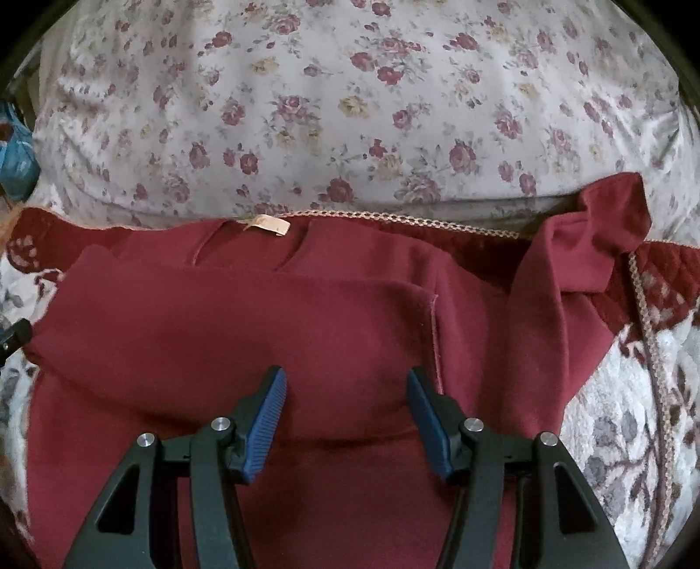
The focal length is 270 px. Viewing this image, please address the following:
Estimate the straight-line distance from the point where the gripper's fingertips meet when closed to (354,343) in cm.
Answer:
1.6

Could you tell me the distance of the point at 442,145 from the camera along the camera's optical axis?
0.629 ft

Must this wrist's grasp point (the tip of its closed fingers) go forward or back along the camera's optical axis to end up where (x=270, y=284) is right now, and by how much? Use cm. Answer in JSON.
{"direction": "forward", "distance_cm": 2.8}

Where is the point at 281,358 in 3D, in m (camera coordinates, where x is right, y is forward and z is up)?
(-0.032, 0.130, -0.028)

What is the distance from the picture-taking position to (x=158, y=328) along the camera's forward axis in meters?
0.130

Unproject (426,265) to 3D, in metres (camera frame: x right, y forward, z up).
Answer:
(0.052, 0.168, 0.023)

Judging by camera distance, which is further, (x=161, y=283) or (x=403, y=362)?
(x=161, y=283)

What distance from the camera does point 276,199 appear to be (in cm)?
24.2

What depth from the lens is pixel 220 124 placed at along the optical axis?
0.674ft

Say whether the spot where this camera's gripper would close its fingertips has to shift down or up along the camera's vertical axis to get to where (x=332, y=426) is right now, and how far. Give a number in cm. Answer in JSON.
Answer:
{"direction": "down", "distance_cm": 2.0}

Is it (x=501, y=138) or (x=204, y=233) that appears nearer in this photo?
(x=501, y=138)

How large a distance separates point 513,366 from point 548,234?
0.094 m

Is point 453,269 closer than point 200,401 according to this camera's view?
No

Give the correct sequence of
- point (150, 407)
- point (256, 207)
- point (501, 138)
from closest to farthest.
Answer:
1. point (150, 407)
2. point (501, 138)
3. point (256, 207)

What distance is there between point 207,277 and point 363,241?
0.113 meters

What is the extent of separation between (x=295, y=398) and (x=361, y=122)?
0.708 ft

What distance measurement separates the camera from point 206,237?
220mm

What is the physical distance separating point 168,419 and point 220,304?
0.074 meters

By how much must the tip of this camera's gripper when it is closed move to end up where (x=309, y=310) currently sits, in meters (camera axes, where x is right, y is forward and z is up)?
(-0.021, 0.016, 0.031)

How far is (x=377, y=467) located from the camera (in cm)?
10.6

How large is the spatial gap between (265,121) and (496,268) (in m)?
0.246

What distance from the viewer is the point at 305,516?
0.279ft

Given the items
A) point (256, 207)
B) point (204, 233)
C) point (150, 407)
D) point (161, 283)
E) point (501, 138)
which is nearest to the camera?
point (150, 407)

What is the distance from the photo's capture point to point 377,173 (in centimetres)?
21.4

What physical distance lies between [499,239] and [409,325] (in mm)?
153

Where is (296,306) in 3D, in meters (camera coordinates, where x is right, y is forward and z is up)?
(-0.027, 0.147, -0.003)

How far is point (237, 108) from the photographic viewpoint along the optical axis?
0.197 meters
